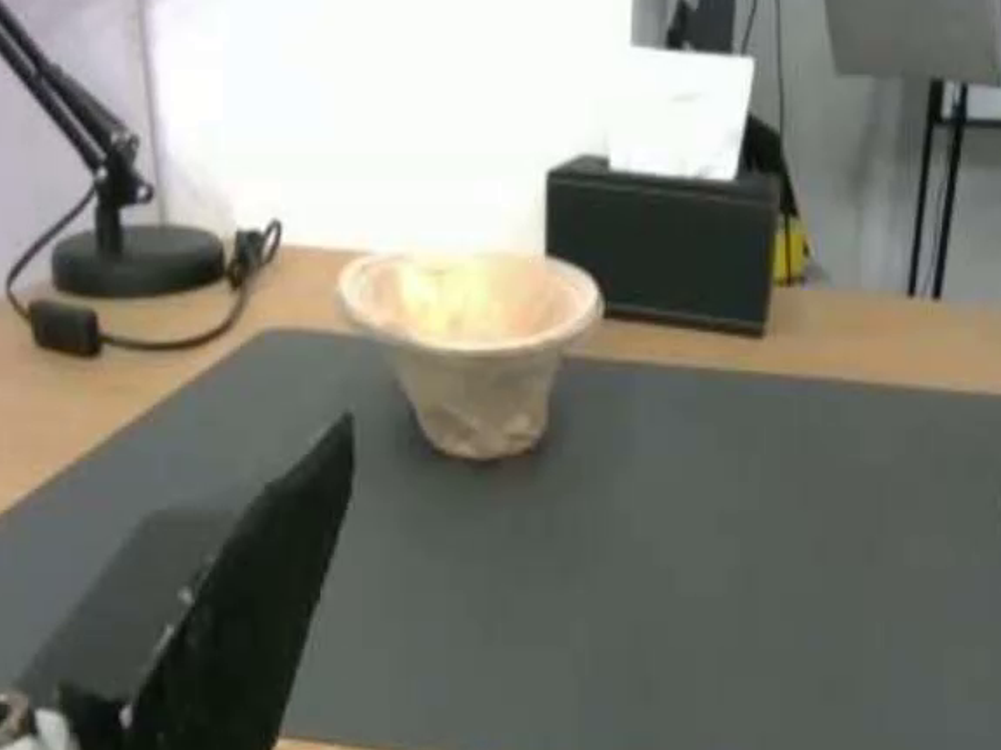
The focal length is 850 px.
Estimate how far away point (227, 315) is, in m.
0.704
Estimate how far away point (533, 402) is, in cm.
47.6
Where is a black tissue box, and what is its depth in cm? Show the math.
Pixel: (679, 253)
Endpoints: (547, 233), (772, 256)
Size in the image = sqrt((772 - 547)^2 + (256 - 233)^2) = 226 px
Real size: about 19.4 cm
Distance from the camera = focal length * real size / size in the image = 850 * 19.4 / 226 = 73.0 cm
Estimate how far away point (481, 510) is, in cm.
45.3
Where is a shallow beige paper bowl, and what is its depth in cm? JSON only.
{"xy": [493, 378], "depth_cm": 44.4}
